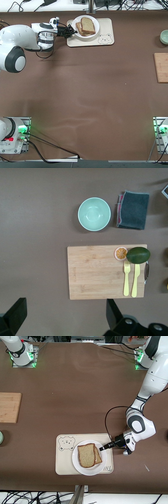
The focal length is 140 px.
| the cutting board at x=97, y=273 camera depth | 0.584m |
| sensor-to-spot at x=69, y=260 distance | 0.569m |
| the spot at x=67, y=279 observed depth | 0.597m |
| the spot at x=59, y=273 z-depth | 0.591m |
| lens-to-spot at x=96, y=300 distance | 0.619m |
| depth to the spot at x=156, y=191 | 0.548m |
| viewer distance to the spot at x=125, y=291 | 0.599m |
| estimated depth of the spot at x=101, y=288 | 0.597m |
